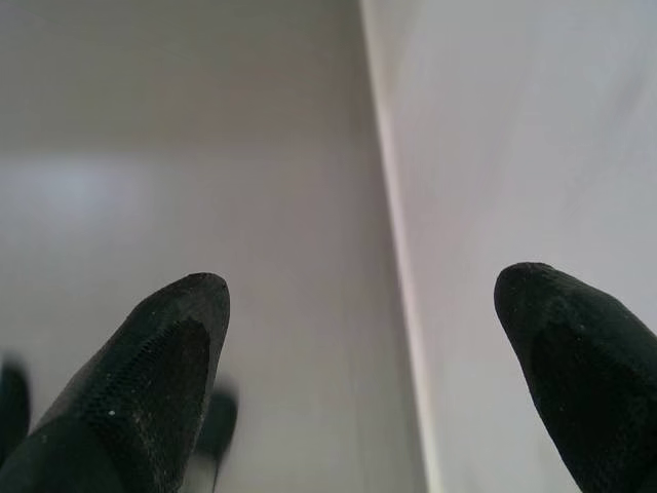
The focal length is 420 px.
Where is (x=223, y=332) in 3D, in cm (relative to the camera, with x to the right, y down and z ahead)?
(-2.4, 2.1, 9.6)

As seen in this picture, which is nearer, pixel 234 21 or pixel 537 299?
pixel 537 299

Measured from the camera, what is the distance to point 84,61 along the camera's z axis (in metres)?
0.861

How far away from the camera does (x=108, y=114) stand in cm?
85.7

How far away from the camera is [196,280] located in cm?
8.8

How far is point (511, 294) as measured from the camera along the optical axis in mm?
91

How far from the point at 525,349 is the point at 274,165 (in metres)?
0.799

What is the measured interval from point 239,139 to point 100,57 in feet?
1.106

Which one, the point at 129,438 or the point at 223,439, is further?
the point at 223,439

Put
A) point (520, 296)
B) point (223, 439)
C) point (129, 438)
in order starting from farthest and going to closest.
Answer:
point (223, 439)
point (520, 296)
point (129, 438)

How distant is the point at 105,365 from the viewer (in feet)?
0.203

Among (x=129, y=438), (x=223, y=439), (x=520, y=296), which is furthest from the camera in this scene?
(x=223, y=439)

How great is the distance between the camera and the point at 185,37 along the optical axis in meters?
0.867

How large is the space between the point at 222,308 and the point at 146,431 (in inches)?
1.32

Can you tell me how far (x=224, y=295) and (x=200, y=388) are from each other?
0.87 inches

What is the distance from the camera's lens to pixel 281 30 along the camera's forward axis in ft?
2.896

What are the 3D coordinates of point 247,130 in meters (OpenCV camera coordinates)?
(-0.159, -0.224, 0.855)

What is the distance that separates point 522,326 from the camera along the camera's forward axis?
84 millimetres

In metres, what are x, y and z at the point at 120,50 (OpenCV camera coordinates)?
(-0.423, -0.392, 0.862)

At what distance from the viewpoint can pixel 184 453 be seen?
7.3 cm

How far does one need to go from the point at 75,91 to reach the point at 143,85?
0.139 metres
